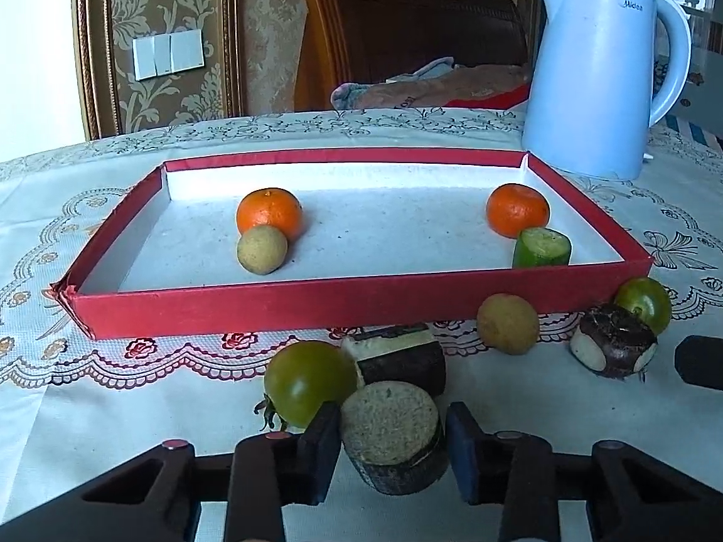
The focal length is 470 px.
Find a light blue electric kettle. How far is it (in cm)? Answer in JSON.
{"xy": [594, 108], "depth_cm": 43.9}
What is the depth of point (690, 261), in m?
0.32
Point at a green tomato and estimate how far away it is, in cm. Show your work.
Location: (309, 374)
Edges: (271, 403), (344, 354)
Span in the image = √((344 - 271)² + (403 - 354)²) = 88 px
Real span ≈ 3.3 cm
Depth = focal length · real span / span in the image = 470 · 3.3 / 88 = 17.6 cm
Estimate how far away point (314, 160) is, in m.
0.37
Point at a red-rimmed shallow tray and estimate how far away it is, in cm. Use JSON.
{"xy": [399, 244], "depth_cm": 30.6}
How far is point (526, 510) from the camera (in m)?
0.07
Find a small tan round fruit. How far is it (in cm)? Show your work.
Location: (508, 320)
Edges: (477, 324), (538, 324)
Span in the image = 538 - 477 = 61 px
Real span ≈ 3.0 cm
Depth = focal length · real span / span in the image = 470 · 3.0 / 61 = 23.1 cm
